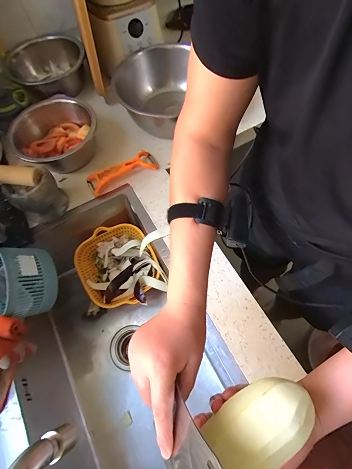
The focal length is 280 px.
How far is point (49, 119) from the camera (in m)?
0.665
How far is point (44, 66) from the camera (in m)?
0.758
